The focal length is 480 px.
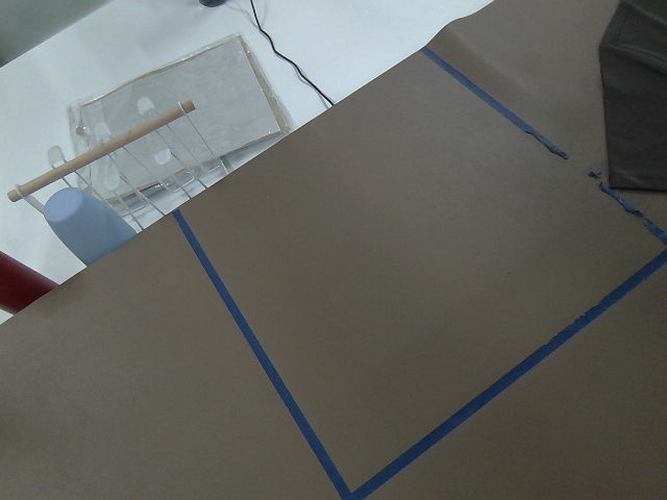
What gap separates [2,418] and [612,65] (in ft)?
2.724

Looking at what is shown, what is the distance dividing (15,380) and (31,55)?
779 mm

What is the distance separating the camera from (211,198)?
2.052 feet

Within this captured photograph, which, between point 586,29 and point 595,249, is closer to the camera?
point 595,249

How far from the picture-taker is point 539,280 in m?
0.495

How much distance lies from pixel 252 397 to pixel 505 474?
25.0 centimetres

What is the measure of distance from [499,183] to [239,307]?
328 mm

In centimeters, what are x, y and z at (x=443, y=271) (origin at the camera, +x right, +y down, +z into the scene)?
(11.7, 2.0, 52.0)

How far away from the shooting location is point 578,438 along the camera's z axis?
1.394 ft

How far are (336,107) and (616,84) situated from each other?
1.133ft

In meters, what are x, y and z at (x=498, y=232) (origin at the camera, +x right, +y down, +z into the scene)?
(0.179, -0.022, 0.527)

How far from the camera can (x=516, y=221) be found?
0.529 meters

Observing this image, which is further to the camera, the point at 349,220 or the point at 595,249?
the point at 349,220

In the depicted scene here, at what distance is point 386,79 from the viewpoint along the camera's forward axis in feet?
2.161

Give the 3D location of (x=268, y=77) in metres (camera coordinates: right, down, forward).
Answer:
(-0.115, -0.309, 0.853)

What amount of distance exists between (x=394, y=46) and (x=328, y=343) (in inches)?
22.12

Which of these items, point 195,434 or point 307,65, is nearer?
point 195,434

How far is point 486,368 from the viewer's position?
0.466 meters

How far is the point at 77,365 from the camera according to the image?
0.553 m

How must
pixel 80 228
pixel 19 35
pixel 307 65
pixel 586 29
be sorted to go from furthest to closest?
pixel 19 35, pixel 307 65, pixel 586 29, pixel 80 228

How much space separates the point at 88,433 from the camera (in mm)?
514

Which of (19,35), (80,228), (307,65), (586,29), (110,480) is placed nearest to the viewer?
(110,480)

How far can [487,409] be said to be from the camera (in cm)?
45.0
